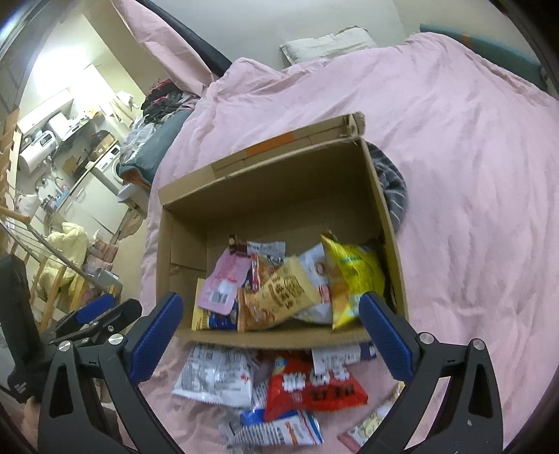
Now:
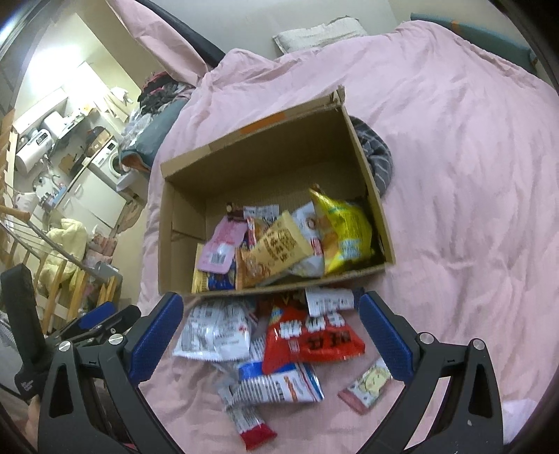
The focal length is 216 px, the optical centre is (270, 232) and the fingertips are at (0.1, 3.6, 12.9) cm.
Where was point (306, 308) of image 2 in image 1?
[311, 359]
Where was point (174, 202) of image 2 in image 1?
[173, 231]
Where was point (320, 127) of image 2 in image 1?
[334, 158]
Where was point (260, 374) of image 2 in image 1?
[261, 421]
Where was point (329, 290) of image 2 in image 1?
[336, 348]
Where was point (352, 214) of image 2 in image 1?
[365, 264]
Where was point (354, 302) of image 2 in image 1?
[361, 355]
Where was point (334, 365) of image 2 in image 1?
[335, 413]
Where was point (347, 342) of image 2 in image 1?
[350, 395]
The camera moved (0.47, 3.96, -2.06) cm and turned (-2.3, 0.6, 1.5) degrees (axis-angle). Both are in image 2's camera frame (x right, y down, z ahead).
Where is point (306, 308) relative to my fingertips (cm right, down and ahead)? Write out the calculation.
In image 1: (311, 359)
Lens distortion: too large to triangulate
Depth by eye: about 21.0 cm
Right of the camera: about 3.7 cm
Down from the camera: about 7.8 cm
Offset = (right, down, depth) - fingertips = (3.7, 7.8, 21.0) - (0.1, 3.6, 12.9) = (3.6, 4.2, 8.1) cm
Between the fingers? no
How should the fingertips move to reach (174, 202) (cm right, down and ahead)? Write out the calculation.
In image 1: (173, 231)
Lens distortion: too large to triangulate
Depth by eye: about 31.4 cm
Right of the camera: about -15.2 cm
Down from the camera: about -4.8 cm
Offset = (right, down, depth) - fingertips = (-15.2, -4.8, 31.4) - (0.1, 3.6, 12.9) = (-15.3, -8.4, 18.5) cm
Between the fingers? no
